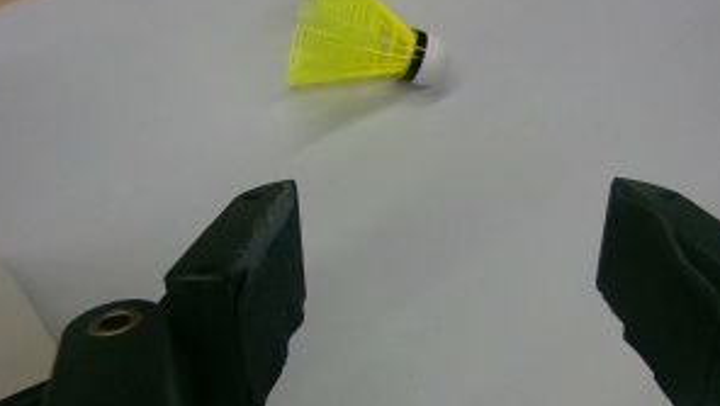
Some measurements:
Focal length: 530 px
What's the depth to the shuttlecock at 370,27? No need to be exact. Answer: 26 centimetres
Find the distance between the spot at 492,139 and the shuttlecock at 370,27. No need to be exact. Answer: 9 centimetres
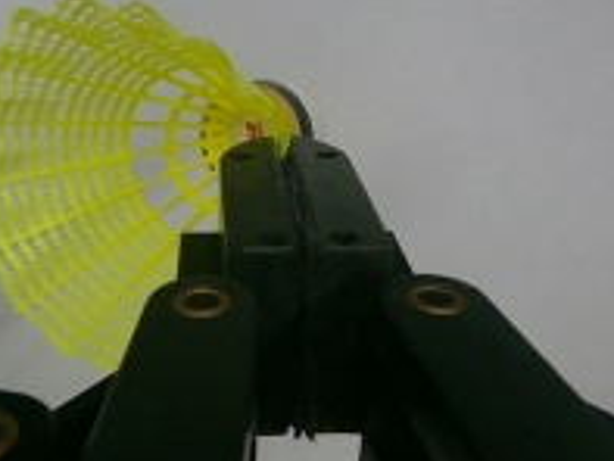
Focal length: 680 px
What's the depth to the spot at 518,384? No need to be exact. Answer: 7 centimetres
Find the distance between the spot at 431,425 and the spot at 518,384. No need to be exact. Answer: 1 centimetre
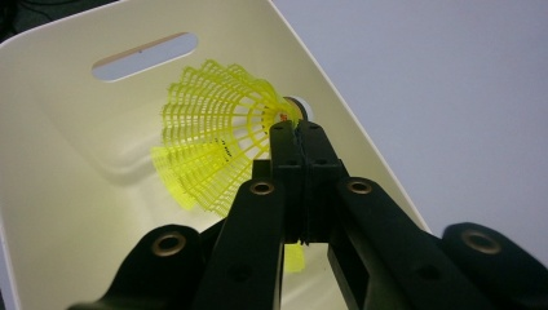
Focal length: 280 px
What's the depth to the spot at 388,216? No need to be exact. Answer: 7 centimetres
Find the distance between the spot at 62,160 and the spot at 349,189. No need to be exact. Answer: 23 centimetres
